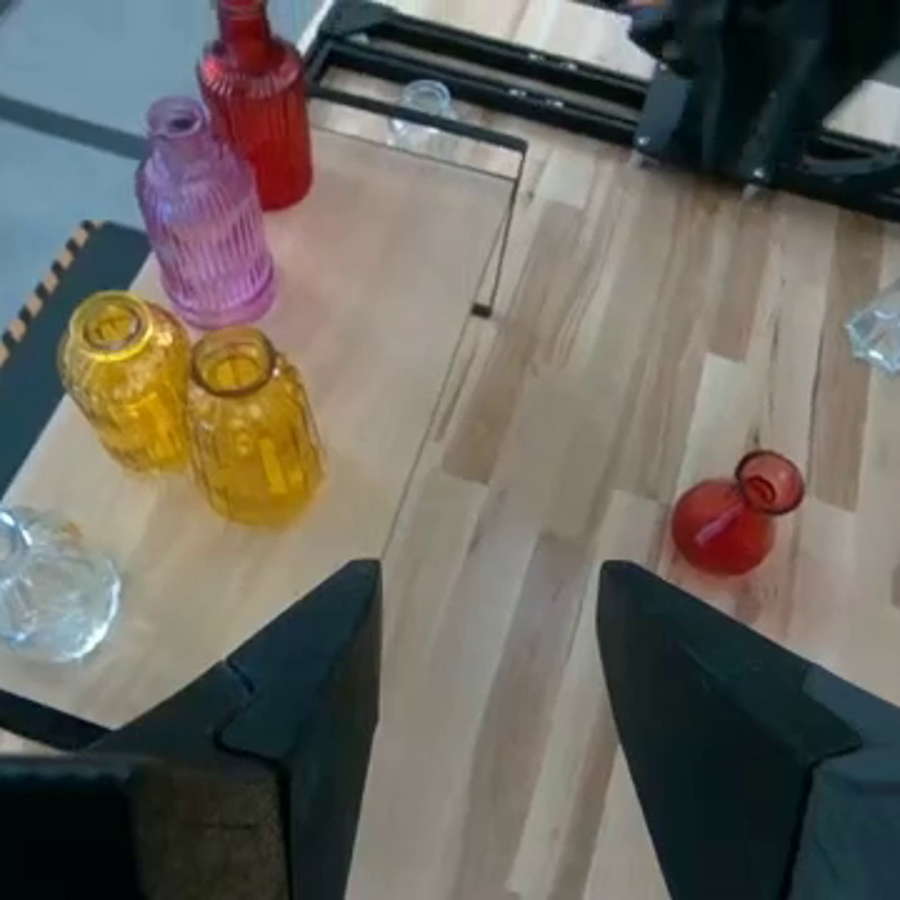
(1) Give me the fingertip distance to the yellow vase at column 126, row 341. Use cm. A rough figure will do. Reply in plain English.
Solution: Roughly 29 cm.
(2) gripper to the amber vase at column 253, row 428: go left or go right? Reply in plain English.
Solution: Left, as far as I can tell.
(3) would 15 cm of forward travel leave the gripper short of the amber vase at column 253, row 428
Answer yes or no.
Solution: yes
